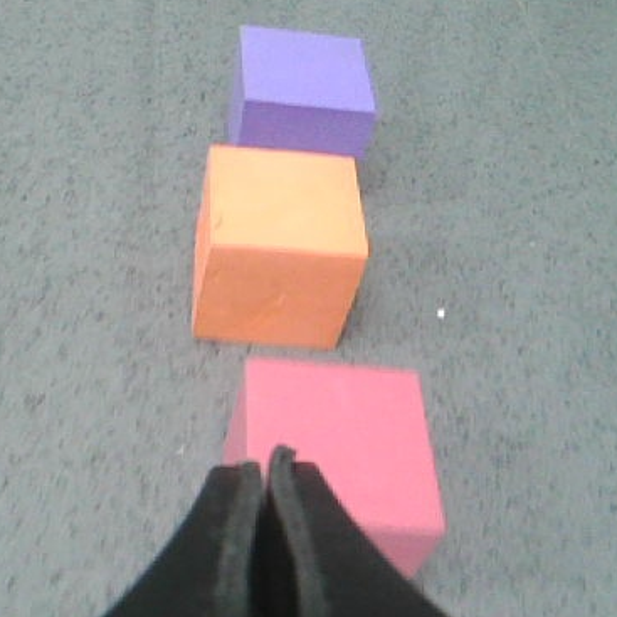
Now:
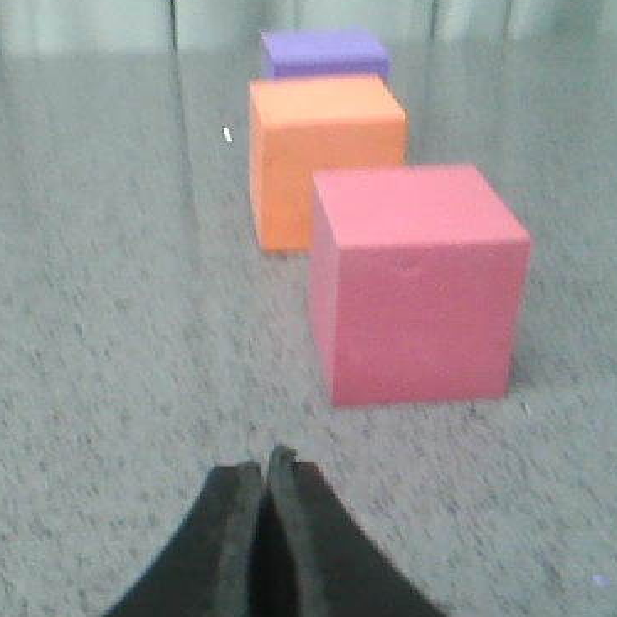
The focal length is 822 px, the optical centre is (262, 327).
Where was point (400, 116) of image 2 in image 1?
[360, 253]
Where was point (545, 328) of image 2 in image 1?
[452, 515]
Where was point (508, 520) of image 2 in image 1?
out of view
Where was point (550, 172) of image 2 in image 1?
[516, 247]
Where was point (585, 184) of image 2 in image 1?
[547, 275]
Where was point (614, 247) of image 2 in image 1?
[549, 392]
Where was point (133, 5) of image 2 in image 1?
out of view
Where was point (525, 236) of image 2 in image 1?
[436, 537]
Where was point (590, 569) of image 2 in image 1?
out of view
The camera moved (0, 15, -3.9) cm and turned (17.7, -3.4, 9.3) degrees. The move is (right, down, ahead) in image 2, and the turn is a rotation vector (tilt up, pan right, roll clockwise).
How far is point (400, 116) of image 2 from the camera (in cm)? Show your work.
In image 1: (360, 253)
Lens distortion: small
With the camera's turn undone = (360, 253) rotated by (-17.7, 3.4, -9.3) degrees = (420, 490)
Shift in y = 490 − 116 = 374 px
Pixels from centre = 490 − 327 = 163 px
Depth = (focal length × move down − pixels from centre × move ahead) ÷ shift = (822 × 15 − 163 × (-3.9)) ÷ 374 = (12330 − (-635.7)) ÷ 374 = 12965.7 ÷ 374 = 34.7 cm
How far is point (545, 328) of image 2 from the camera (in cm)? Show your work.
In image 1: (452, 515)
Lens distortion: small
With the camera's turn undone = (452, 515) rotated by (-17.7, 3.4, -9.3) degrees = (587, 773)
Shift in y = 773 − 328 = 445 px
Pixels from centre = 773 − 327 = 446 px
Depth = (focal length × move down − pixels from centre × move ahead) ÷ shift = (822 × 15 − 446 × (-3.9)) ÷ 445 = (12330 − (-1739.4)) ÷ 445 = 14069.4 ÷ 445 = 31.6 cm
